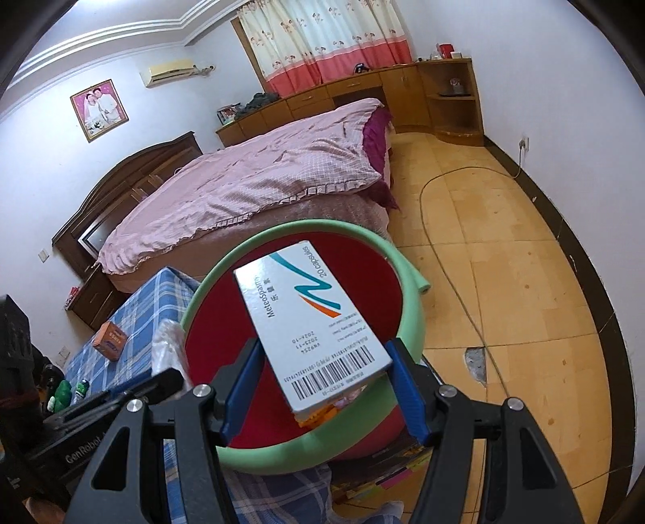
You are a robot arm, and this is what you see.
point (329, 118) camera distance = 130.4 cm
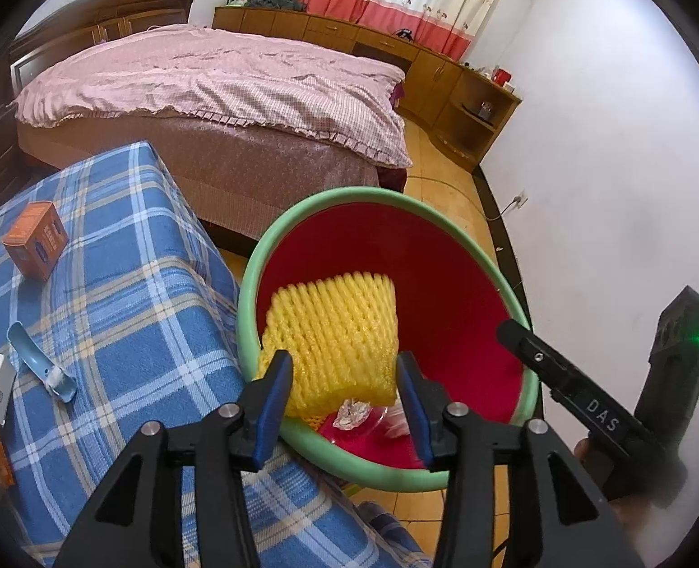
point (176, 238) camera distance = 19.6 cm
